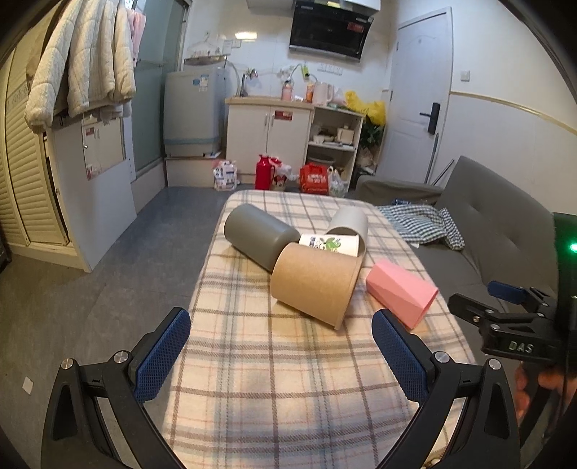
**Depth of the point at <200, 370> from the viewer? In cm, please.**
19 cm

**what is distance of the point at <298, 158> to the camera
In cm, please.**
187 cm

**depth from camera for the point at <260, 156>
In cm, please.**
159 cm

